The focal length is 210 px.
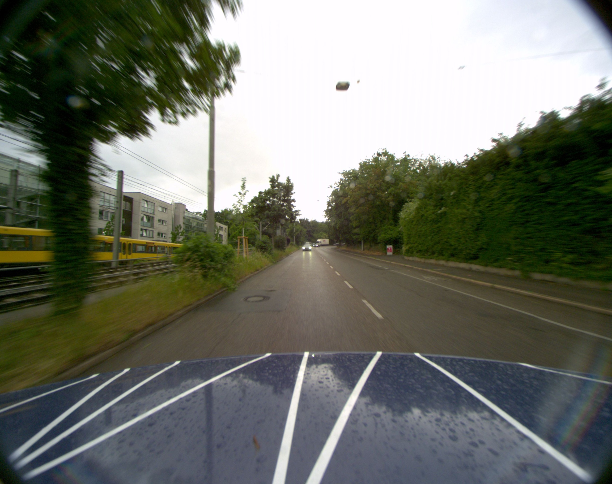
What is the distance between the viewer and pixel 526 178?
27.2ft

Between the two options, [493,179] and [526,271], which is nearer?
[526,271]

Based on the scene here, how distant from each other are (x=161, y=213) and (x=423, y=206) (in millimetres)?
47758

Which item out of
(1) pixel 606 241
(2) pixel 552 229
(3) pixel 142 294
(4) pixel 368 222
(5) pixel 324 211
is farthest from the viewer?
(5) pixel 324 211

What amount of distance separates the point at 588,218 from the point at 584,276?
1.75 m

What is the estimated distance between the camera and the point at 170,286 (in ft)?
19.2

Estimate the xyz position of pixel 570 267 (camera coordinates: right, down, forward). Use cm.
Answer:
(845, 73, 688)

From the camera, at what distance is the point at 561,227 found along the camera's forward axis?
7133 millimetres

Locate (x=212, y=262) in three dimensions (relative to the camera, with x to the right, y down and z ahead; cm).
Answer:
(-311, 60, 704)

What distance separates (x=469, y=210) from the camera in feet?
35.8

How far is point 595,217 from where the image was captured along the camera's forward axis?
20.7ft

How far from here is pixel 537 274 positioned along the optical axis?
776cm

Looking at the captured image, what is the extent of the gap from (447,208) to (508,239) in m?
5.00

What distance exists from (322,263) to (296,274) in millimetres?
5593

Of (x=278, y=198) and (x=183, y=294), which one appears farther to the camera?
(x=278, y=198)

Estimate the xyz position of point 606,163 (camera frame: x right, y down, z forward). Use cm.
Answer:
(870, -236, 625)

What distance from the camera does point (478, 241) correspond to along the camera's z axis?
33.9 feet

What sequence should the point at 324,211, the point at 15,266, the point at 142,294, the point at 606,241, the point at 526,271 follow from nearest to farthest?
the point at 142,294
the point at 606,241
the point at 526,271
the point at 15,266
the point at 324,211

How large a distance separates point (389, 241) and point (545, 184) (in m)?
17.5

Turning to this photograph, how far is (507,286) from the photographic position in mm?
7806

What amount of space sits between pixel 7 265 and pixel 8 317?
1598 cm

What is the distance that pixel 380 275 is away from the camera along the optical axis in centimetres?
1106
